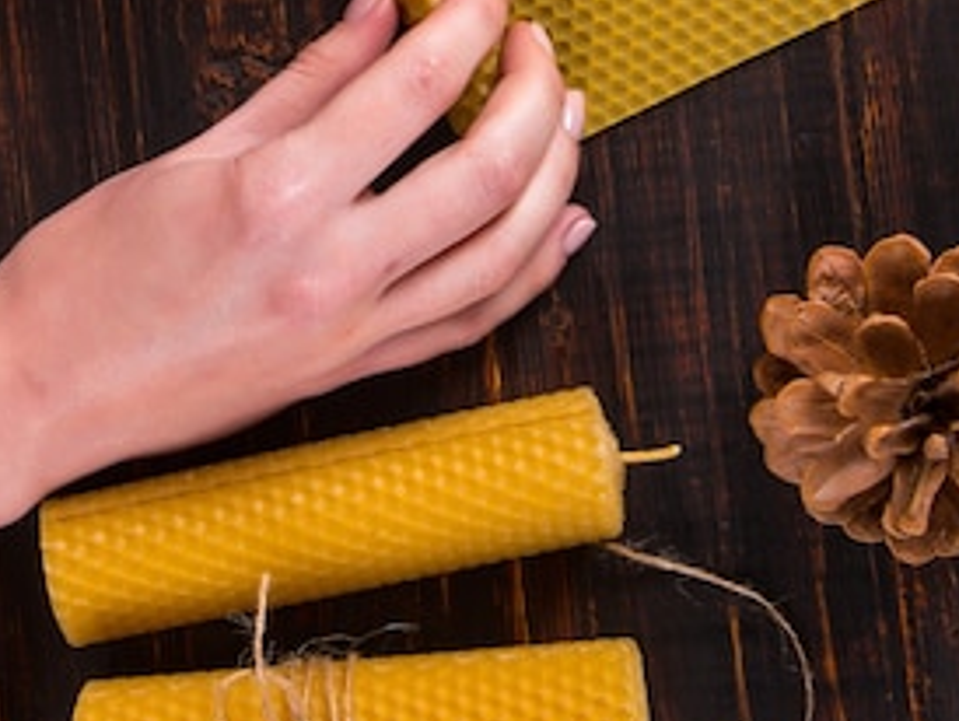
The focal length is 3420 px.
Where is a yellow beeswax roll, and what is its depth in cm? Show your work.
Location: (334, 516)
Opposite edges: (47, 579), (621, 460)
Span in the image = √((621 − 47)² + (579 − 460)²) = 586 px
True span ≈ 13.7 cm
Depth = focal length × true span ÷ span in the image = 3420 × 13.7 ÷ 586 = 80.0 cm
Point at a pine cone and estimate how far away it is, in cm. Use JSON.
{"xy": [918, 393], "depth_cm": 77.2}
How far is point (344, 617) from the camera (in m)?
0.832
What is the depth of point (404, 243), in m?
0.763
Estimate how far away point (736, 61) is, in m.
0.827
